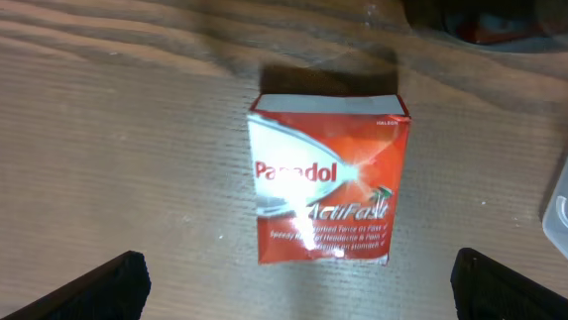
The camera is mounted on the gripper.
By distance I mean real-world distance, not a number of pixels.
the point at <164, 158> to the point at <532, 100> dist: 19.8 centimeters.
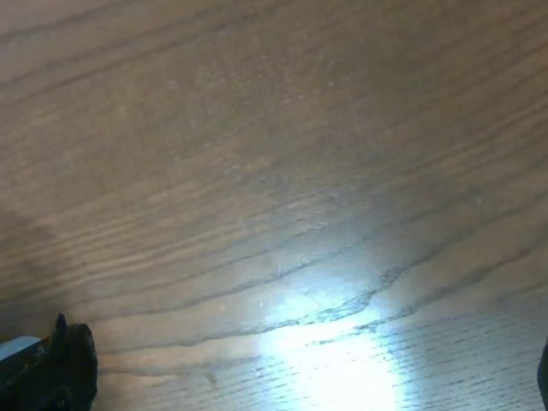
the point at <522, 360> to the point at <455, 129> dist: 13.9 centimeters.
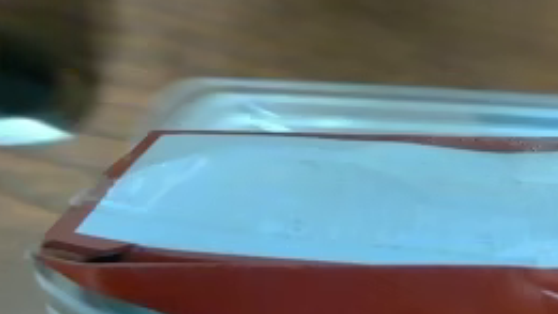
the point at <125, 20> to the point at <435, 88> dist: 13.0 centimeters.
